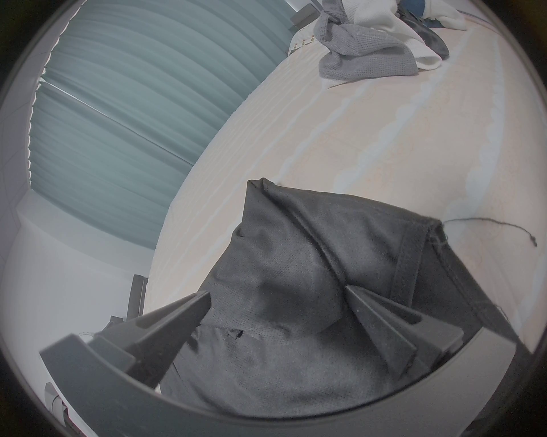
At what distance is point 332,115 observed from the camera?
144mm

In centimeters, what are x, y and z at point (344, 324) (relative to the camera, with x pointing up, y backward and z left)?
(-5.7, -6.3, -3.8)

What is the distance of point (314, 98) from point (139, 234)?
2539mm

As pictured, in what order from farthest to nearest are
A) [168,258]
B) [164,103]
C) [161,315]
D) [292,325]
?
[164,103] > [168,258] > [292,325] > [161,315]

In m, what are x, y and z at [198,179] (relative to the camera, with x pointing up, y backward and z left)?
(0.155, -0.540, 0.294)

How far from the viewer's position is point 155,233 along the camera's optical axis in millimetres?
1765

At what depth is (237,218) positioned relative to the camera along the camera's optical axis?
193 mm

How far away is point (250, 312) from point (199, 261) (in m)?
0.17

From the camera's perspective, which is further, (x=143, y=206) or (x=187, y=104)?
(x=143, y=206)

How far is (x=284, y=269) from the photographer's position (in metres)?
0.10

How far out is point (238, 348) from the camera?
0.10 metres

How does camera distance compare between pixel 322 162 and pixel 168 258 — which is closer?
pixel 322 162

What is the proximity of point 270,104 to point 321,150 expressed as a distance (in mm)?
310

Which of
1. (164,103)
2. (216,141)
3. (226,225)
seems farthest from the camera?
(164,103)

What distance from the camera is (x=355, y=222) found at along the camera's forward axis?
77 mm

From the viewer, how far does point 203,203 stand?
0.34 m

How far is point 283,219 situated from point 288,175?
2.52 inches

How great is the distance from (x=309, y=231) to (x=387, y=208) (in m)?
0.05

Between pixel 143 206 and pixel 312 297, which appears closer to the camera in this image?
pixel 312 297

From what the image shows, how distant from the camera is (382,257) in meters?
0.06

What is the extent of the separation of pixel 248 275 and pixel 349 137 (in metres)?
0.15

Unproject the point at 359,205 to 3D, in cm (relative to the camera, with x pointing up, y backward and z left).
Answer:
(0.8, -7.9, -5.1)

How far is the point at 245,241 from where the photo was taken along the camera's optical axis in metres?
0.13
